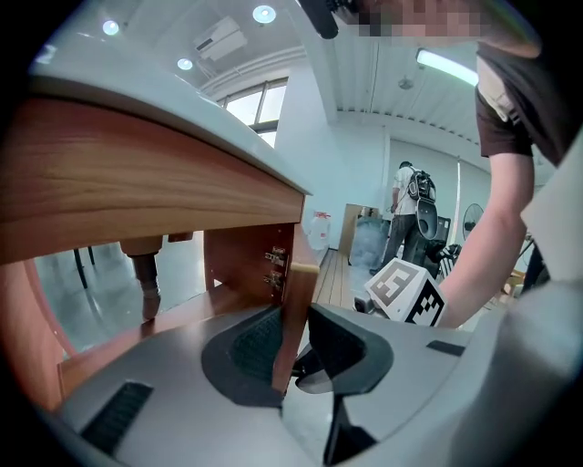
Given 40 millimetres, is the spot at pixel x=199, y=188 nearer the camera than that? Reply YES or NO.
NO

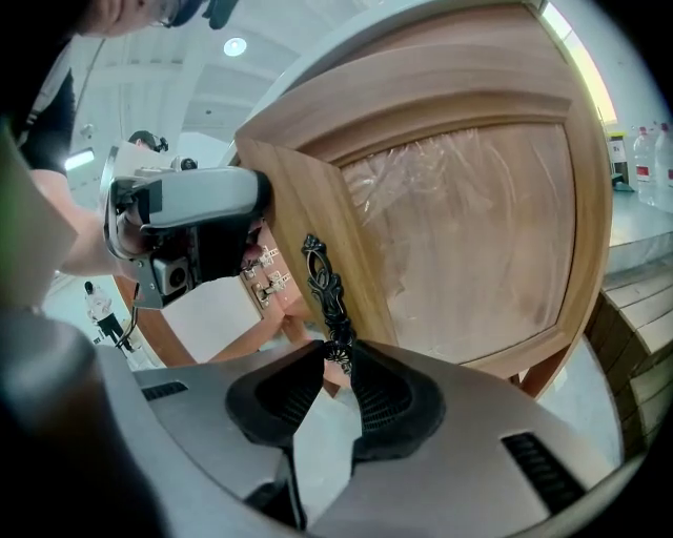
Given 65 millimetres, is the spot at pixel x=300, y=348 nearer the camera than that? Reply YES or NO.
NO

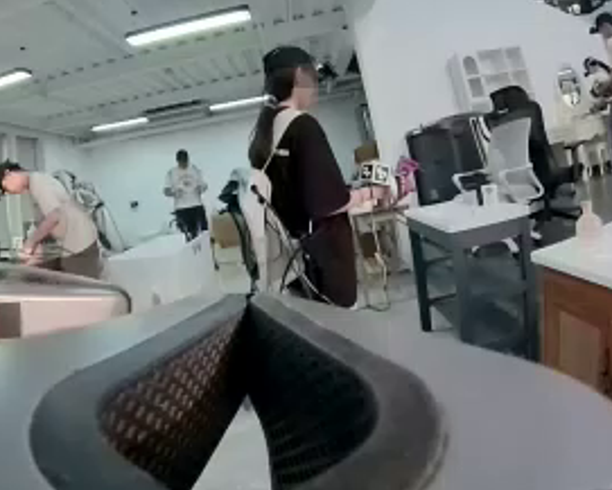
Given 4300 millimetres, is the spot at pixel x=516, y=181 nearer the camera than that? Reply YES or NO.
YES

